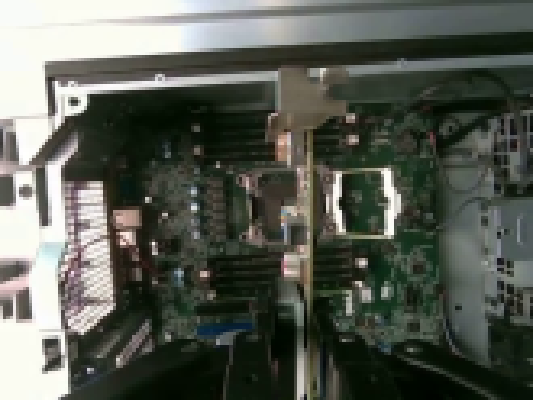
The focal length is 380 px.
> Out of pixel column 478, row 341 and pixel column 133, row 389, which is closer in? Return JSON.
{"result": "pixel column 133, row 389"}
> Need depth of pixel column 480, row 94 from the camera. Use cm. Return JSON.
{"result_cm": 33.7}
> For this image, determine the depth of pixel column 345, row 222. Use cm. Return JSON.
{"result_cm": 35.8}
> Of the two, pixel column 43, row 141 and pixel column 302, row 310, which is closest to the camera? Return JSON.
{"result": "pixel column 302, row 310"}
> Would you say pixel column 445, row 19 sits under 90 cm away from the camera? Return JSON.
{"result": true}
